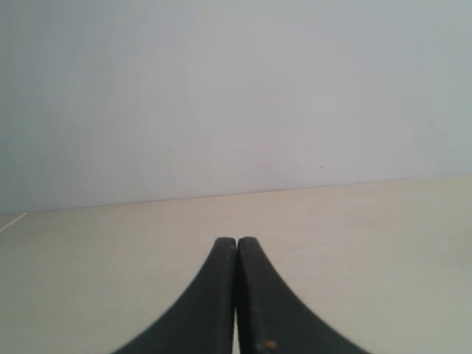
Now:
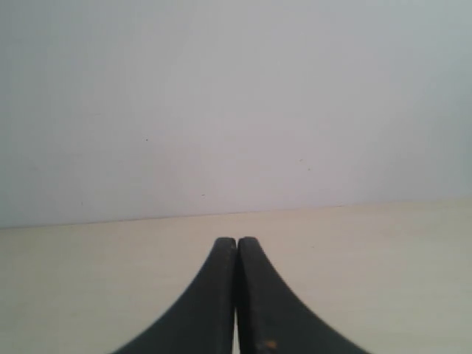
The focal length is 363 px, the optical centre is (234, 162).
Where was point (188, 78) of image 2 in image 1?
[304, 52]
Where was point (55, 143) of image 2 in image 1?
[186, 126]
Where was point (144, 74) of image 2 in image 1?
[260, 53]
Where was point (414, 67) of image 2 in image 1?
out of view
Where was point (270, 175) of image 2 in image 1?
[396, 143]
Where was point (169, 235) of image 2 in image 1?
[294, 207]
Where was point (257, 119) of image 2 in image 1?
[380, 86]
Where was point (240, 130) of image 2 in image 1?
[362, 98]
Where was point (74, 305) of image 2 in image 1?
hidden
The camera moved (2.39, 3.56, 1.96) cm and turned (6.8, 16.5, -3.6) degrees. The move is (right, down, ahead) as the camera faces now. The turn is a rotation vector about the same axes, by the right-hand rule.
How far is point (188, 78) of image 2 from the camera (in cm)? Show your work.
In image 1: (304, 52)
Lens distortion: small
With the camera's turn undone = (304, 52) rotated by (-6.8, -16.5, 3.6) degrees = (203, 100)
Disparity in y = 100 - 78 = 22 px
Pixels from centre = 100 - 162 = -62 px
Depth = (focal length · move down - pixels from centre · move ahead) / disparity = (363 · 3.56 - (-62) · 1.96) / 22 = (1292.28 - (-121.52)) / 22 = 1413.8 / 22 = 64.3 cm
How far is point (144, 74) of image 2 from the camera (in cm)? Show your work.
In image 1: (260, 53)
Lens distortion: small
With the camera's turn undone = (260, 53) rotated by (-6.8, -16.5, 3.6) degrees = (160, 96)
Disparity in y = 96 - 74 = 22 px
Pixels from centre = 96 - 162 = -66 px
Depth = (focal length · move down - pixels from centre · move ahead) / disparity = (363 · 3.56 - (-66) · 1.96) / 22 = (1292.28 - (-129.36)) / 22 = 1421.64 / 22 = 64.6 cm
